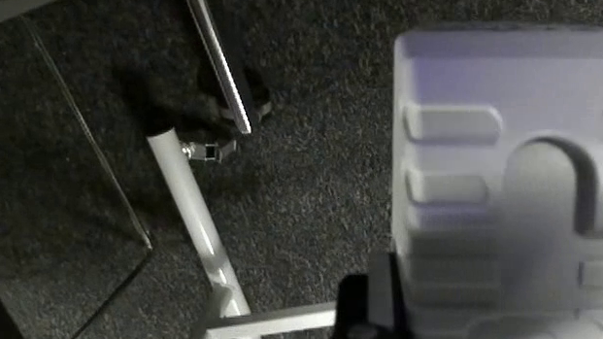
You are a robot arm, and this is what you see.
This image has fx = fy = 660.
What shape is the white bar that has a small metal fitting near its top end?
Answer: It is a long, straight, round tube.
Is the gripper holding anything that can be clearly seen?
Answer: Nothing clearly visible
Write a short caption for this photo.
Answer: White tube and ribbed pale casing above dark carpet
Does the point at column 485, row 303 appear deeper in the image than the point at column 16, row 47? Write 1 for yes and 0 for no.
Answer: 0
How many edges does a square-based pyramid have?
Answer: Eight
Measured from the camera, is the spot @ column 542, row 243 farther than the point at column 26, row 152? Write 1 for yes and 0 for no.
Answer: 0
